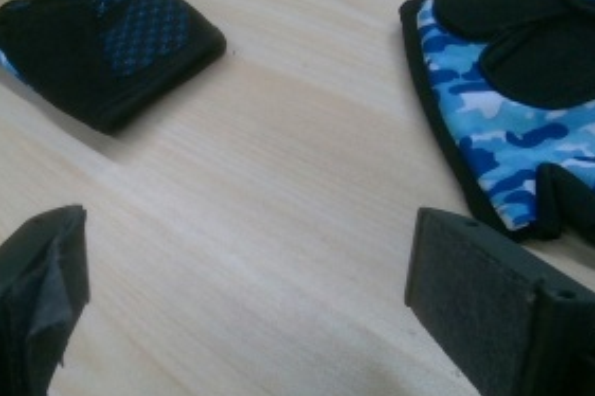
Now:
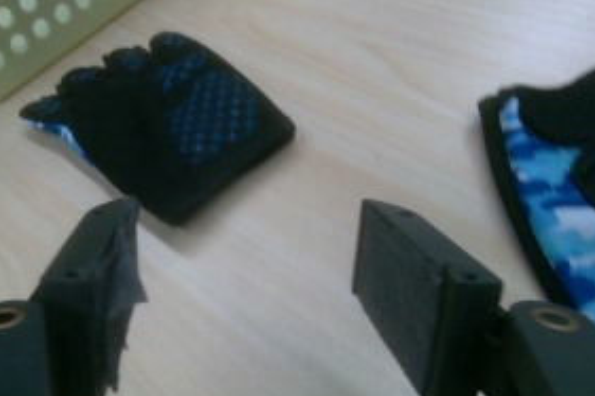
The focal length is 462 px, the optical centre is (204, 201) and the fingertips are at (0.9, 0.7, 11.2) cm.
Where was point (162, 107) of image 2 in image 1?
[97, 28]
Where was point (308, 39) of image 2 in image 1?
out of view
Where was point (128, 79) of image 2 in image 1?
[62, 3]
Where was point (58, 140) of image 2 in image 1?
out of view
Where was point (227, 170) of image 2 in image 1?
[158, 80]
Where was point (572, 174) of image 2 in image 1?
[479, 64]
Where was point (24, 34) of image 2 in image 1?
out of view
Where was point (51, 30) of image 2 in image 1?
out of view
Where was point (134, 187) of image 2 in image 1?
[65, 98]
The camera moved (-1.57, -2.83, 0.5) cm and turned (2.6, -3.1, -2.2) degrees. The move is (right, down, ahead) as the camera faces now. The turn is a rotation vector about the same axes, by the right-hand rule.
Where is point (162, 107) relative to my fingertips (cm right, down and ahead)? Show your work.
In image 1: (97, 28)
Lens distortion: small
With the camera's turn undone = (97, 28) rotated by (-2.6, 3.1, 2.2) degrees = (131, 50)
Shift in y = 50 - 107 = -57 px
Pixels from centre = 50 - 201 = -151 px
Depth = (focal length · move down - pixels from centre · move ahead) / shift = (462 · (-2.83) - (-151) · 0.5) / (-57) = (-1307.46 - (-75.5)) / (-57) = -1231.96 / (-57) = 21.6 cm
Right of the camera = (x - centre x) · depth / focal length = (162 - 204) · 21.6 / 462 = -2.0 cm
Down from the camera = (y - centre y) · depth / focal length = (107 - 201) · 21.6 / 462 = -4.4 cm
From the fingertips = (right, down, depth) - fingertips = (-2.0, -4.4, 21.6) - (0.9, 0.7, 11.2) = (-2.9, -5.1, 10.4) cm
Between the fingers? no
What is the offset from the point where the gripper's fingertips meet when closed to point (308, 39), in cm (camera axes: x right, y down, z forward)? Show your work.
In image 1: out of view, so can't triangulate
Depth ≈ 23.6 cm
Right of the camera = (x - centre x) · depth / focal length = (308 - 204) · 23.6 / 462 = 5.3 cm
Down from the camera = (y - centre y) · depth / focal length = (39 - 201) · 23.6 / 462 = -8.3 cm
From the fingertips = (right, down, depth) - fingertips = (5.3, -8.3, 23.6) - (0.9, 0.7, 11.2) = (4.4, -9.0, 12.4) cm
Between the fingers? no
